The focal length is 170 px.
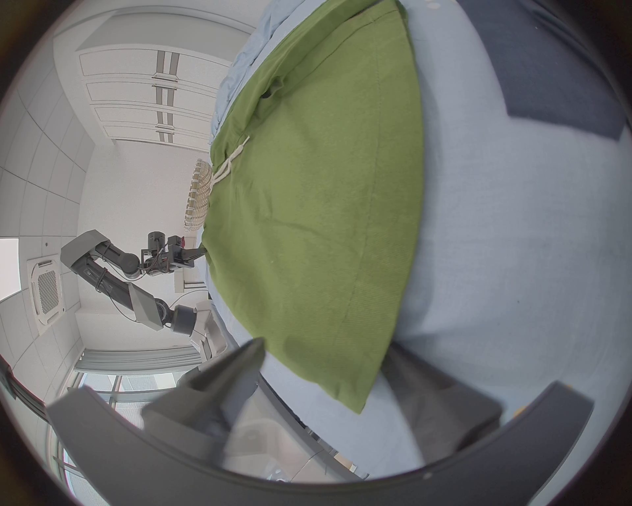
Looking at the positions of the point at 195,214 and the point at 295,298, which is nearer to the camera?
the point at 295,298

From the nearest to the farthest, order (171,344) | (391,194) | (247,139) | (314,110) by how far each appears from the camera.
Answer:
(391,194)
(314,110)
(247,139)
(171,344)

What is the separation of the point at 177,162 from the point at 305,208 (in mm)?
3082

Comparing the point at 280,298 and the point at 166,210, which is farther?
the point at 166,210

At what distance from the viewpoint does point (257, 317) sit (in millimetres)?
149

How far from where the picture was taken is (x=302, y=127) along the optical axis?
127 mm

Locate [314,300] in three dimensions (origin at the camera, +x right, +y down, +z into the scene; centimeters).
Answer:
(-0.1, 2.9, 10.6)

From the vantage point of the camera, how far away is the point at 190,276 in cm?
290.8

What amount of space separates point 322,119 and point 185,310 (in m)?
0.548

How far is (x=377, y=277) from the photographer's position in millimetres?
79

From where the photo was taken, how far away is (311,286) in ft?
0.359

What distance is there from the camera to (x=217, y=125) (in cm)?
85.7

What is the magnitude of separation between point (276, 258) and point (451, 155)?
13.1 centimetres

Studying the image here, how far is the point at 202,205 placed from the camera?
1.605ft

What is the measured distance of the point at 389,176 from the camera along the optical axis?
75 mm

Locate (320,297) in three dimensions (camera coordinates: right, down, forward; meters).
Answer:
(0.003, 0.027, 0.103)

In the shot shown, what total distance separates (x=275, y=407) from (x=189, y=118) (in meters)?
2.357

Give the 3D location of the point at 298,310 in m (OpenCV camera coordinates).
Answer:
(-0.012, 0.039, 0.114)

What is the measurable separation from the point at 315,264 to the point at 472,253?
8.3 cm

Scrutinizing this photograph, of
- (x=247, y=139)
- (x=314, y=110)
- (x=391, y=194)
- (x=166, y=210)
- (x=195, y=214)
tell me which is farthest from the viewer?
(x=166, y=210)

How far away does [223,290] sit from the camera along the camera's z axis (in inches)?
8.10

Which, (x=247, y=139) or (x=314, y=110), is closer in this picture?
(x=314, y=110)

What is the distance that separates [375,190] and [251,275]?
14.5cm
